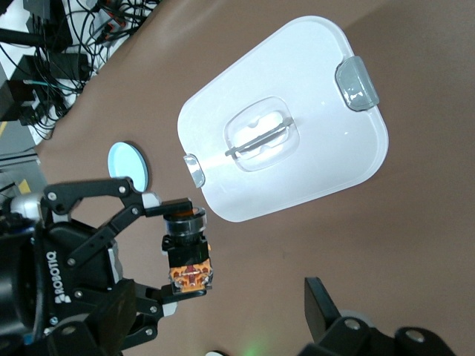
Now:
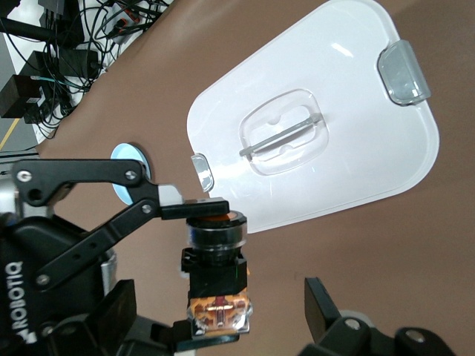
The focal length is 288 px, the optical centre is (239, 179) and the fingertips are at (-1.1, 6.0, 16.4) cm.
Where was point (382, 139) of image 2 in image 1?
[342, 139]
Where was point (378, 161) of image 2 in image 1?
[340, 157]
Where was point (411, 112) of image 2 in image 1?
[364, 116]
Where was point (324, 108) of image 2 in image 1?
[294, 113]
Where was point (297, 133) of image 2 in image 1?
[273, 135]
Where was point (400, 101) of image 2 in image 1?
[354, 107]
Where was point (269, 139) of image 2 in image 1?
[250, 141]
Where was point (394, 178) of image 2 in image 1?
[353, 171]
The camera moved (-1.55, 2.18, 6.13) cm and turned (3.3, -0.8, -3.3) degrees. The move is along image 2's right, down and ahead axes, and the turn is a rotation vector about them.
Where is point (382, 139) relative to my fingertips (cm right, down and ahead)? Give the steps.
In image 1: (342, 139)
Lens distortion: small
Without the rotation = (342, 139) rotated by (-3.3, 0.8, 3.3) degrees = (348, 162)
Disparity in x = 348 − 382 = -34 px
Pixels from centre = 348 − 239 = 109 px
Depth = (focal length × move right − pixels from centre × move ahead) ÷ disparity = (288 × (-1.55) − 109 × 6.13) ÷ (-34) = (-446.4 − 668.17) ÷ (-34) = -1114.57 ÷ (-34) = 32.8 cm
Right of the camera ≈ 16.5 cm
Down from the camera ≈ -4.6 cm
Offset = (right, down, depth) − fingertips = (16.5, -4.6, 32.8) − (-1.1, 6.0, 16.4) = (17.6, -10.6, 16.4) cm
Is that point where the fingertips would close? no
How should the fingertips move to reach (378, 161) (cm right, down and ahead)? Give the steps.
In image 1: (340, 157)
Lens distortion: small
Without the rotation = (340, 157) rotated by (-3.3, 0.8, 3.3) degrees = (345, 180)
Disparity in x = 345 − 378 = -33 px
Pixels from centre = 345 − 239 = 106 px
Depth = (focal length × move right − pixels from centre × move ahead) ÷ disparity = (288 × (-1.55) − 106 × 6.13) ÷ (-33) = (-446.4 − 649.78) ÷ (-33) = -1096.18 ÷ (-33) = 33.2 cm
Right of the camera = (x − centre x) × depth ÷ focal length = (378 − 239) × 33.2 ÷ 288 = 16.0 cm
Down from the camera = (y − centre y) × depth ÷ focal length = (161 − 179) × 33.2 ÷ 288 = -2.1 cm
Offset = (right, down, depth) − fingertips = (16.0, -2.1, 33.2) − (-1.1, 6.0, 16.4) = (17.1, -8.1, 16.8) cm
Is that point where the fingertips would close? no
